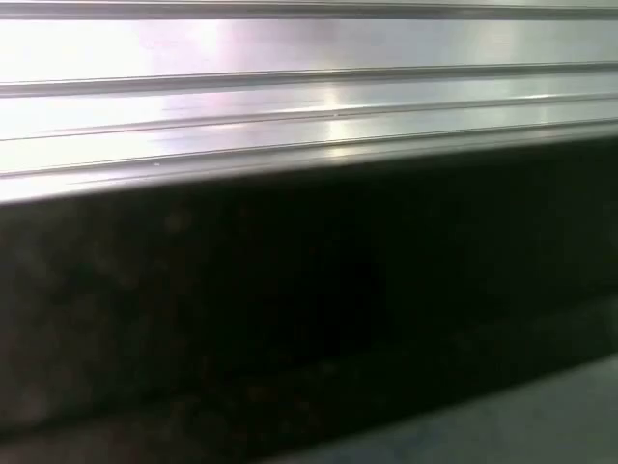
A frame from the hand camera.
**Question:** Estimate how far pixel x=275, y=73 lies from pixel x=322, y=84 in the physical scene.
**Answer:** Approximately 2.5 centimeters.

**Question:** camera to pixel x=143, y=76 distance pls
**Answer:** Looks like 18.3 centimeters.

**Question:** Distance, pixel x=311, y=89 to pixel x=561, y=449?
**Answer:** They're about 22.2 centimeters apart.

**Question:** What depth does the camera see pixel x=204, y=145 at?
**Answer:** About 18.4 centimeters from the camera.

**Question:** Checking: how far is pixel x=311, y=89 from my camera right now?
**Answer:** About 20.2 centimeters from the camera.

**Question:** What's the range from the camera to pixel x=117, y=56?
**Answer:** The camera is 18.2 centimeters from pixel x=117, y=56.

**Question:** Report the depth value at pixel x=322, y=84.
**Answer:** Roughly 20.4 centimeters from the viewpoint.

